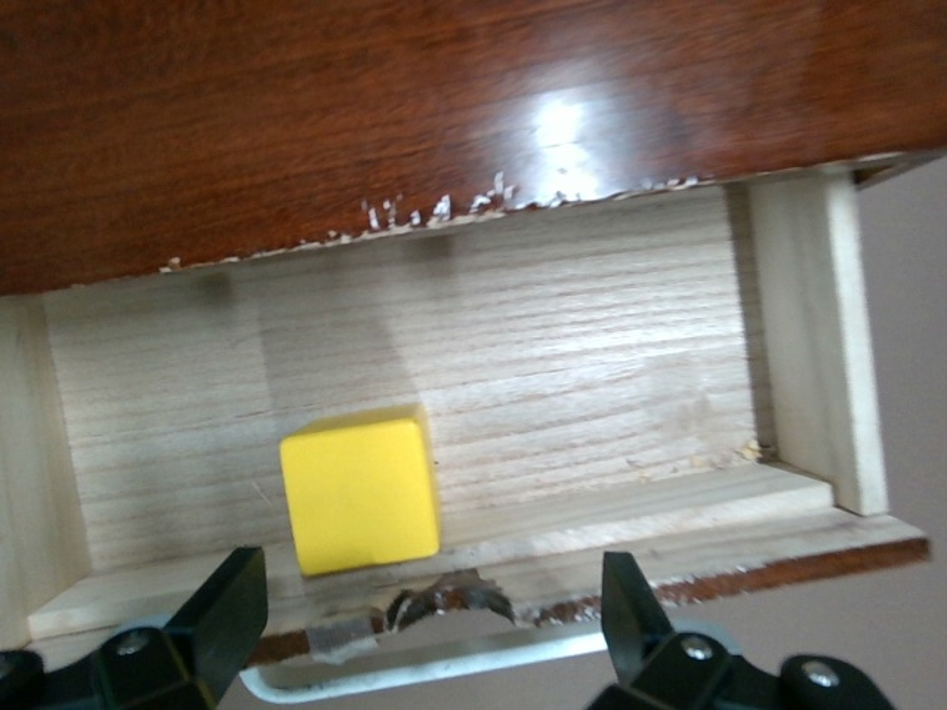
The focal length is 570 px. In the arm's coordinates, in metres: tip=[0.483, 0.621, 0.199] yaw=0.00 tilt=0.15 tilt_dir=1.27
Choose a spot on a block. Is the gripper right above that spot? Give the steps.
Block: at (361, 493)
Where the gripper would land: (440, 533)
Gap right in the image: about -0.027 m
Gap up in the image: about 0.015 m
Image right, in the arm's axes = (cos(yaw), sin(yaw)) = (cos(0.00), sin(0.00)) = (1.000, 0.000)
Image up, in the arm's axes = (-sin(yaw), cos(yaw)) = (0.000, 1.000)
Move = gap right * image right + gap up * image up = -0.027 * (1.000, 0.000) + 0.015 * (0.000, 1.000) = (-0.027, 0.015) m
Goal = tip + move = (0.483, 0.621) + (-0.027, 0.015) = (0.456, 0.636) m
Length of the move = sqrt((-0.027)^2 + 0.015^2) = 0.031 m
Lined up (within 0.02 m)? 0.031 >= 0.02, so no
